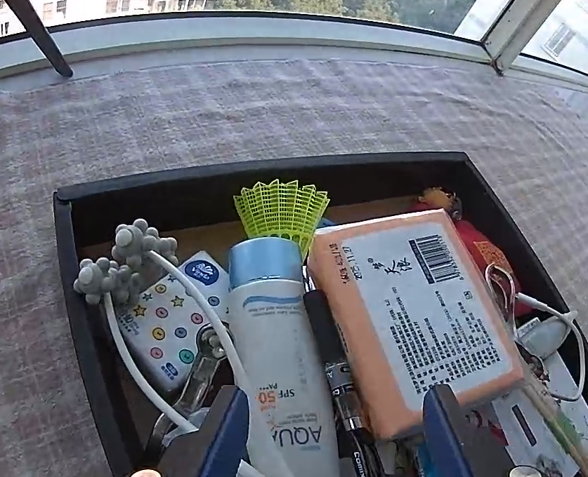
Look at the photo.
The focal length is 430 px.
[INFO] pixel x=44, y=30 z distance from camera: 28.2cm
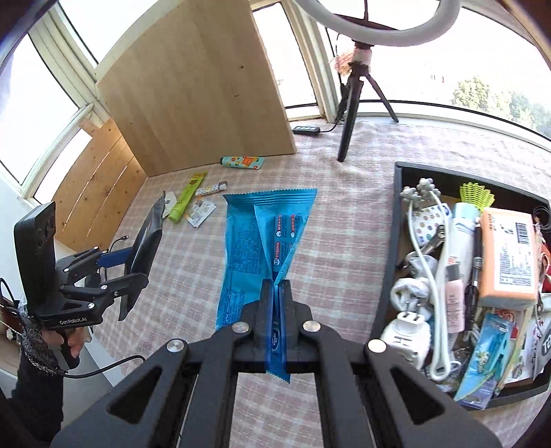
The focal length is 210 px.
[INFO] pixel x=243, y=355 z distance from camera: 6.8cm
